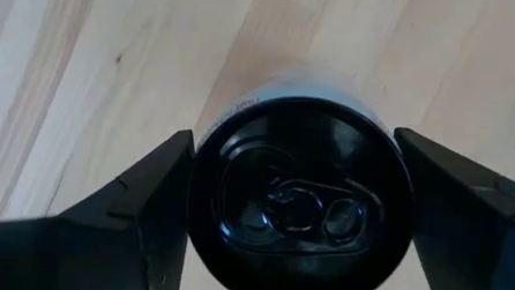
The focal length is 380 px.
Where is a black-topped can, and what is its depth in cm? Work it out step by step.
Position in the image: (300, 190)
Edge pixels: (189, 189), (411, 187)
Size in the image = √((411 - 189)² + (189 - 187)²) = 222 px
Real size ≈ 5.4 cm
Depth = focal length × real size / size in the image = 380 × 5.4 / 222 = 9.2 cm
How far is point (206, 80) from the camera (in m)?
0.256
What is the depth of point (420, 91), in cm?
26.2
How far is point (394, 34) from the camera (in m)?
0.257
